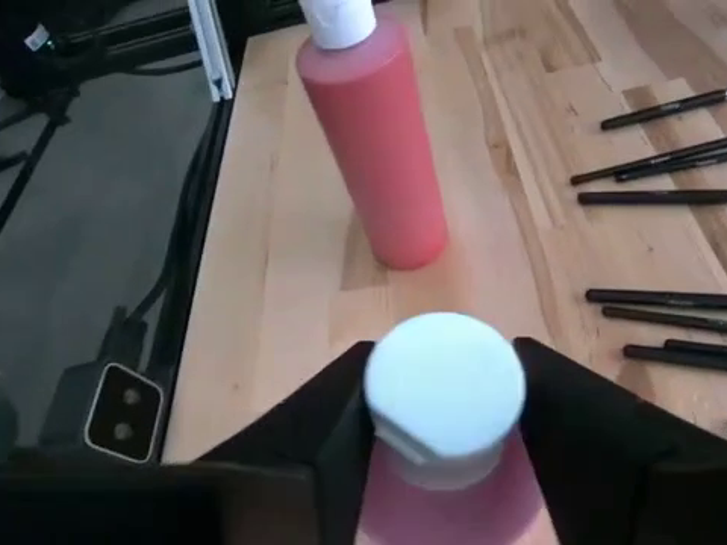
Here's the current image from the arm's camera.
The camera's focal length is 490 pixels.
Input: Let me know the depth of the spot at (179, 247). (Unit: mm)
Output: Depth: 362 mm.
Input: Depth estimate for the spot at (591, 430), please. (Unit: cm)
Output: Maybe 6.7 cm.
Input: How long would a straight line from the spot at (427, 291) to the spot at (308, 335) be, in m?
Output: Looks like 0.076 m.
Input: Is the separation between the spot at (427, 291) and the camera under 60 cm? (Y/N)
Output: Y
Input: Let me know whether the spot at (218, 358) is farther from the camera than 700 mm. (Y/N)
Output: N
